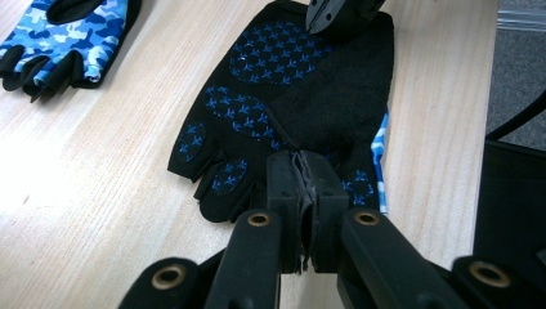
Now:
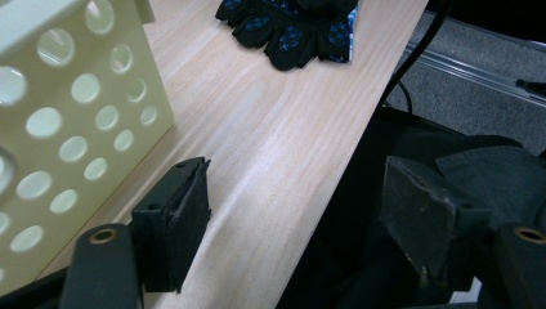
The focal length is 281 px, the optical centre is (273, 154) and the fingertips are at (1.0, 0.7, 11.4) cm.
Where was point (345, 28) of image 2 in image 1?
[367, 179]
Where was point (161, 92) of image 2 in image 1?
out of view
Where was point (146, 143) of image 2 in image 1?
out of view
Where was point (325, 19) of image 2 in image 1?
[335, 156]
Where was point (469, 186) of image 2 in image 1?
out of view
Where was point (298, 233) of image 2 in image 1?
out of view
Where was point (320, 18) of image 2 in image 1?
[327, 154]
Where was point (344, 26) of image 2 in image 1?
[364, 175]
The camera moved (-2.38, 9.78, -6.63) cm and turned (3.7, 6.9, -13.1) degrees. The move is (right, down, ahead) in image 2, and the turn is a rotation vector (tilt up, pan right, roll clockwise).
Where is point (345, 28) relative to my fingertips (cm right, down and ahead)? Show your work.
In image 1: (367, 179)
Lens distortion: small
Without the rotation = (367, 179) rotated by (-3.7, -6.9, 13.1) degrees = (322, 213)
Shift in y = 213 - 28 = 185 px
Pixels from centre = 213 - 154 = 59 px
Depth = (focal length * move down - pixels from centre * move ahead) / shift = (281 * 9.78 - 59 * (-6.63)) / 185 = (2748.18 - (-391.17)) / 185 = 3139.35 / 185 = 17.0 cm
Right of the camera = (x - centre x) * depth / focal length = (345 - 273) * 17.0 / 281 = 4.4 cm
Down from the camera = (y - centre y) * depth / focal length = (28 - 154) * 17.0 / 281 = -7.6 cm
Offset = (right, down, depth) - fingertips = (4.4, -7.6, 17.0) - (1.0, 0.7, 11.4) = (3.4, -8.3, 5.6) cm
If I closed now, would that point be between the fingertips? no
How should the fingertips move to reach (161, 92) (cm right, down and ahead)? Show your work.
In image 1: out of view, so can't triangulate
Estimated depth: about 12.0 cm
Right of the camera = (x - centre x) * depth / focal length = (161 - 273) * 12.0 / 281 = -4.8 cm
Down from the camera = (y - centre y) * depth / focal length = (92 - 154) * 12.0 / 281 = -2.6 cm
Offset = (right, down, depth) - fingertips = (-4.8, -2.6, 12.0) - (1.0, 0.7, 11.4) = (-5.8, -3.3, 0.6) cm
If I closed now, would that point be between the fingertips? no
